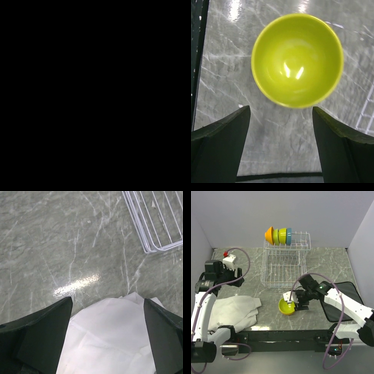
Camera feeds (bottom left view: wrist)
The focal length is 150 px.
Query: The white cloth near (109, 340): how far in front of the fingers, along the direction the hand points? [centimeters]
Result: Around 3.0cm
